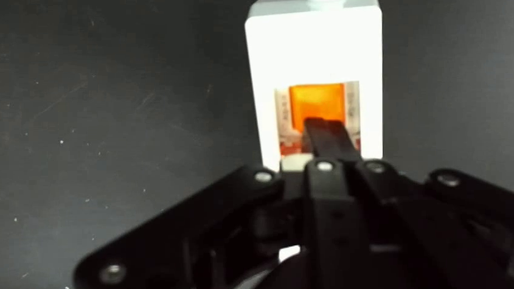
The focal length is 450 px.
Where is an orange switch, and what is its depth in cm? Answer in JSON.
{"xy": [317, 99], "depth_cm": 17.4}
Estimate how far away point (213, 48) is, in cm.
21.4
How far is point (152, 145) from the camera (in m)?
0.24
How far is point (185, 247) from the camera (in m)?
0.09
